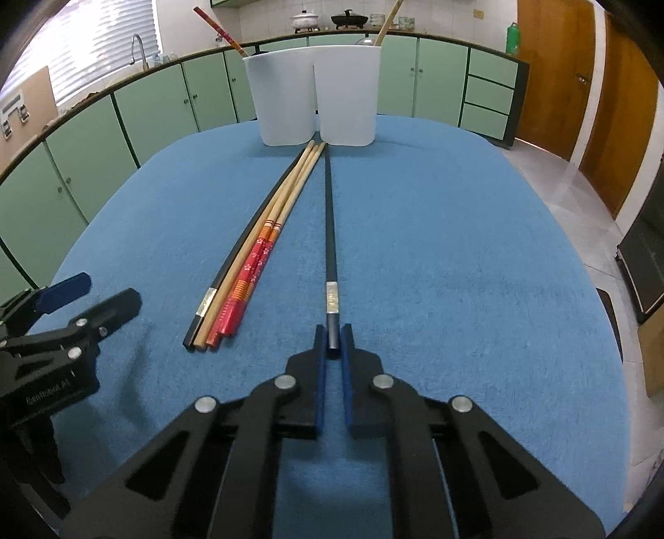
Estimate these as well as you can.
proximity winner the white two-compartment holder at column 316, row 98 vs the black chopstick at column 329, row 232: The black chopstick.
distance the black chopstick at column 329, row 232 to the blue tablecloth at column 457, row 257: 3.6in.
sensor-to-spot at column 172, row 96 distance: 39.4in.
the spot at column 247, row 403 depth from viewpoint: 2.6in.
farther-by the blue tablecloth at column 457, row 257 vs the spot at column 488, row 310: 1.1in.
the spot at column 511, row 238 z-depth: 6.8in.
